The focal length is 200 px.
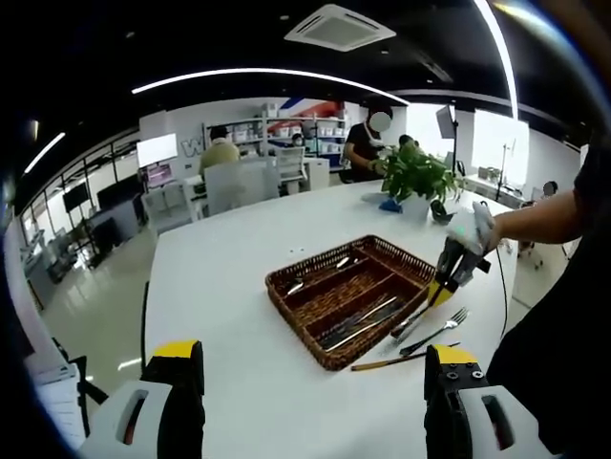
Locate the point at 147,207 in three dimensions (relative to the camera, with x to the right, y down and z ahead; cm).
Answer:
(-158.8, -39.0, 136.1)

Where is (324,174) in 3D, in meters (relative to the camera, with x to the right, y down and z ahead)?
(0.112, -1.178, 3.057)

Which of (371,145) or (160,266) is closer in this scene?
(160,266)

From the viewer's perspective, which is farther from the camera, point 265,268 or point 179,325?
point 265,268

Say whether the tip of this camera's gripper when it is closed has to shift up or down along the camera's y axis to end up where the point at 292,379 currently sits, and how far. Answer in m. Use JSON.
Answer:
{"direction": "down", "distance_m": 0.163}

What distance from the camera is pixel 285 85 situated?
353.4cm

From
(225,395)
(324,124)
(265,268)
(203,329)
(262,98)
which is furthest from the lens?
(324,124)

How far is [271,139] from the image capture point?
4.11m

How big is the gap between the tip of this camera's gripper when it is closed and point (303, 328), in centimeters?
21.2

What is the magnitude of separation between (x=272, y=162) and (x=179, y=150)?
12.443 ft

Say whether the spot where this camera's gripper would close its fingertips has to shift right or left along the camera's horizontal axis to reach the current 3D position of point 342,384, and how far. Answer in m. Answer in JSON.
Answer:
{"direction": "right", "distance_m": 0.043}

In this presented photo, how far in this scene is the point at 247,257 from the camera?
1.990ft

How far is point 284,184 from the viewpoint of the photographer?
9.821 feet

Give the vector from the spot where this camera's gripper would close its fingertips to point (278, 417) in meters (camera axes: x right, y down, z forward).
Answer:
(-0.055, 0.201, 0.095)

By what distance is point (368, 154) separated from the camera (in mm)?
1515

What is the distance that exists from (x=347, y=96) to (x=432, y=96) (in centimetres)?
231.3

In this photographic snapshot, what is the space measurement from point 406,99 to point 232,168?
5552 millimetres

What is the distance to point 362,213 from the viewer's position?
0.89 metres

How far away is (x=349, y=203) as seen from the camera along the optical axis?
1.03 meters

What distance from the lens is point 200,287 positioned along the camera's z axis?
0.48 m

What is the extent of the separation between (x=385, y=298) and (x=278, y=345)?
9.87 inches

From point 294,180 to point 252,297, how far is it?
107.52 inches

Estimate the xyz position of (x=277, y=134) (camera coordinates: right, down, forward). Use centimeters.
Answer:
(-93.4, -268.0, 412.7)

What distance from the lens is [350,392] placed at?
0.844ft

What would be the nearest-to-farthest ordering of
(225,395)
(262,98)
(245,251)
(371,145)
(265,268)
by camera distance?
(225,395), (265,268), (245,251), (371,145), (262,98)

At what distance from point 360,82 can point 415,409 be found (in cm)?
543.6

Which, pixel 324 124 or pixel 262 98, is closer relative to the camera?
pixel 262 98
